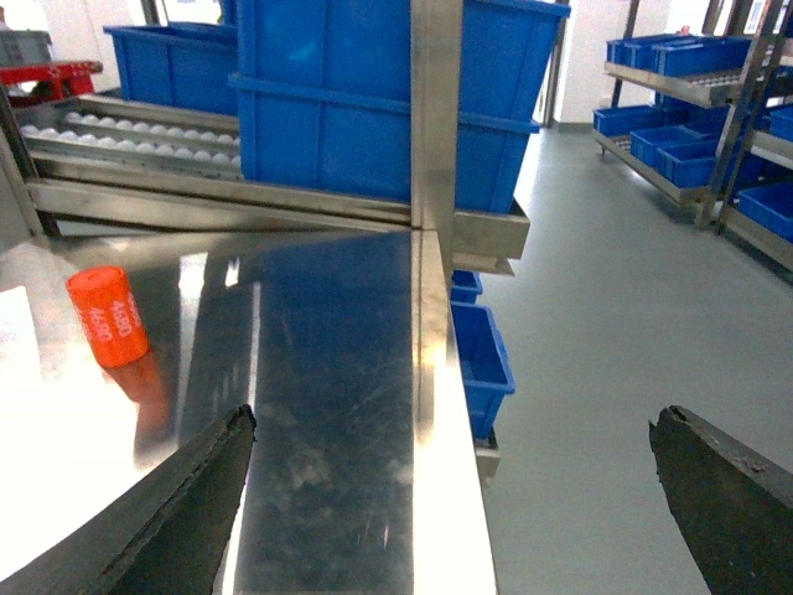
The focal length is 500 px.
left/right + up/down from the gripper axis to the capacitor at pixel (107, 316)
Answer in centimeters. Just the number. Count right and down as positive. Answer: [-27.6, 15.4]
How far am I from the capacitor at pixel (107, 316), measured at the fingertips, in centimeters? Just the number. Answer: 43.1
